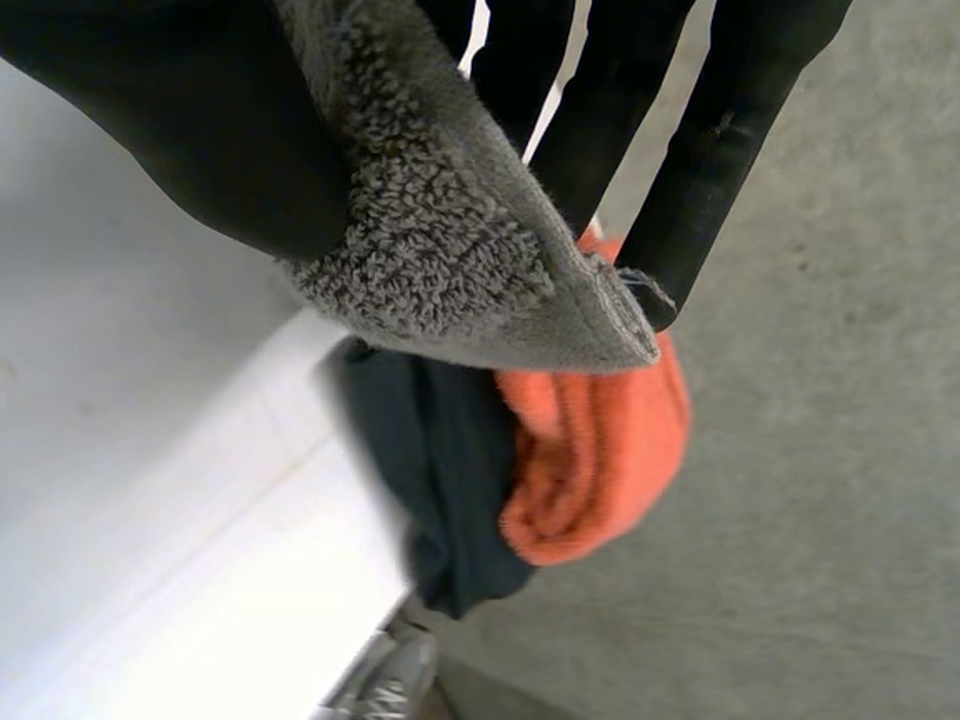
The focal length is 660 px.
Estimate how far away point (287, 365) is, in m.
0.385
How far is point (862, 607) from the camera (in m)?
0.841
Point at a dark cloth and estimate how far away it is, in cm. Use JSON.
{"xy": [435, 424], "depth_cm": 38.2}
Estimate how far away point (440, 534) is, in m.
0.393
